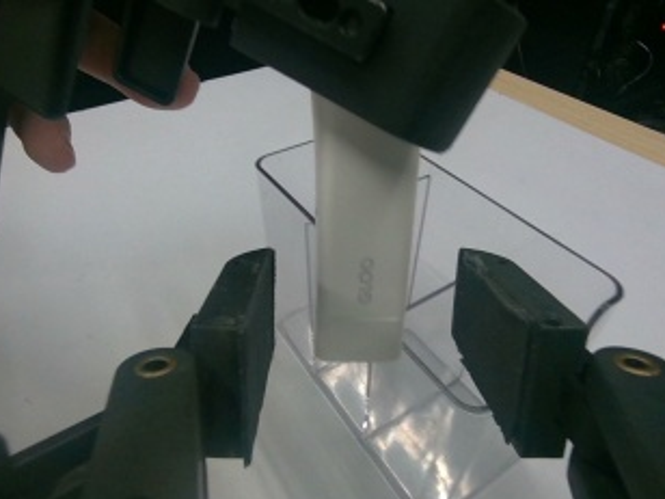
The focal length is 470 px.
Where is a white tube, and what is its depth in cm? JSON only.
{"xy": [365, 160], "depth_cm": 8.6}
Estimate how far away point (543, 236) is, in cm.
15.6
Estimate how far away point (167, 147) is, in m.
0.409
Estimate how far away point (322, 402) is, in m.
0.221
